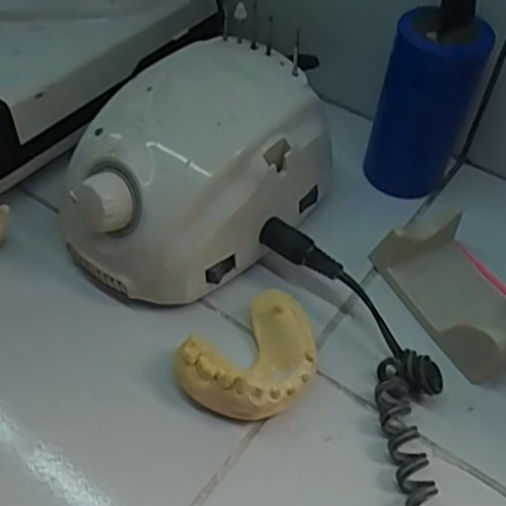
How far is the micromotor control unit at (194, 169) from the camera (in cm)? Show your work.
Edges: (83, 270), (305, 74)
True size ≈ 15.6 cm
Apparent size = sqrt((305 - 83)^2 + (270 - 74)^2) = 296 px
Focal length ≈ 630 px
Depth = focal length * true size / apparent size = 630 * 15.6 / 296 = 33.2 cm
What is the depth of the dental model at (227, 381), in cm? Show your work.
Edges: (185, 394), (308, 318)
True size ≈ 6.8 cm
Apparent size = sqrt((308 - 185)^2 + (394 - 318)^2) = 145 px
Depth = focal length * true size / apparent size = 630 * 6.8 / 145 = 29.5 cm
